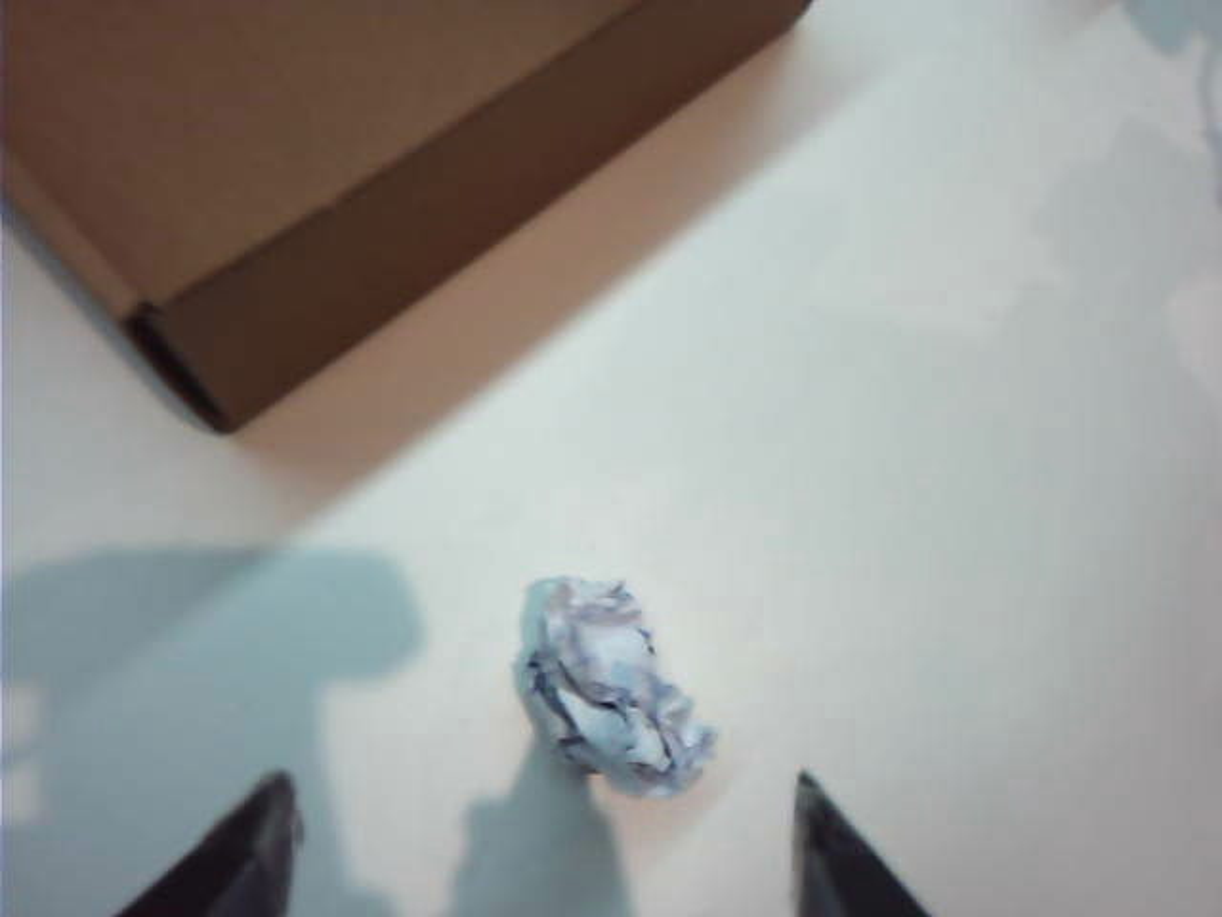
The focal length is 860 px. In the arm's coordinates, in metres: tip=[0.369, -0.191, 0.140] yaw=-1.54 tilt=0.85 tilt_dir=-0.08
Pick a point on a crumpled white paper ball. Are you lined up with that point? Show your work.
Crumpled white paper ball: at (611, 682)
Where the gripper would land, going straight down: (522, 784)
Offset right in the image ≈ 0.017 m
Offset up in the image ≈ 0.020 m
Image right, in the arm's axes = (cos(yaw), sin(yaw)) = (cos(-1.54), sin(-1.54)) = (0.031, -1.000)
Image up, in the arm's axes = (-sin(yaw), cos(yaw)) = (1.000, 0.031)
Move = offset right × image right + offset up × image up = 0.017 × (0.031, -1.000) + 0.020 × (1.000, 0.031) = (0.021, -0.016) m
Target = tip + move = (0.369, -0.191) + (0.021, -0.016) = (0.390, -0.207) m
Distance to move = √(0.021² + (-0.016)²) = 0.026 m
Lined up (within 0.02 m)? 0.026 ≥ 0.02, so no
